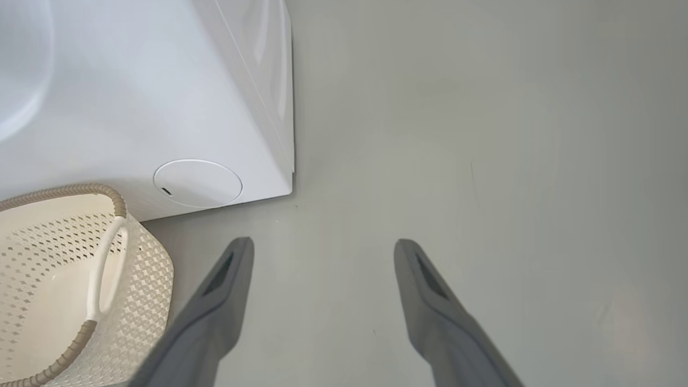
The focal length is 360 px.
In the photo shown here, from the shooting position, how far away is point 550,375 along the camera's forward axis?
1.066 feet

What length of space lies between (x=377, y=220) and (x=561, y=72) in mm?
338

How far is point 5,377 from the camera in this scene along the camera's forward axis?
398 millimetres

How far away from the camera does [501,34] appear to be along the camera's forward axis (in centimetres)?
58.2

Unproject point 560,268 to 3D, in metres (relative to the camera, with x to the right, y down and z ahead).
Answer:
(0.216, 0.075, 0.373)

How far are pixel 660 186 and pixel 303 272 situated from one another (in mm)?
401

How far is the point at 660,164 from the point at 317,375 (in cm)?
43.7

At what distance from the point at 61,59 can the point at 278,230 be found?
0.943ft

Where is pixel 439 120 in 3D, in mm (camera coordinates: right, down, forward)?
(133, -102, 507)

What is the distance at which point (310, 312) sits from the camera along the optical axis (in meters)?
0.392

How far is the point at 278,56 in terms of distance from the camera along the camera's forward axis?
517 mm

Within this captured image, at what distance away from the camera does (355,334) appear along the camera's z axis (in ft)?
1.218

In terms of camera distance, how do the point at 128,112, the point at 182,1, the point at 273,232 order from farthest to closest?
1. the point at 273,232
2. the point at 128,112
3. the point at 182,1

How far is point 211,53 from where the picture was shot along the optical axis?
27.7cm

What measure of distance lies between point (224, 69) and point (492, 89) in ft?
1.271

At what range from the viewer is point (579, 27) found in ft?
1.832

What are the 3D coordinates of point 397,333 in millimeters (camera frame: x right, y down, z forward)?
(54, 140, 365)

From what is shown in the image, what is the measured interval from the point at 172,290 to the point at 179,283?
0.012 meters

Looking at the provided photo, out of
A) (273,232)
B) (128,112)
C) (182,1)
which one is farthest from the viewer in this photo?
(273,232)

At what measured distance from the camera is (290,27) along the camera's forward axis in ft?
2.262

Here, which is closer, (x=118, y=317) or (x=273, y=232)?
(x=118, y=317)

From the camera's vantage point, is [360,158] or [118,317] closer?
[118,317]

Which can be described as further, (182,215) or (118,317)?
(182,215)
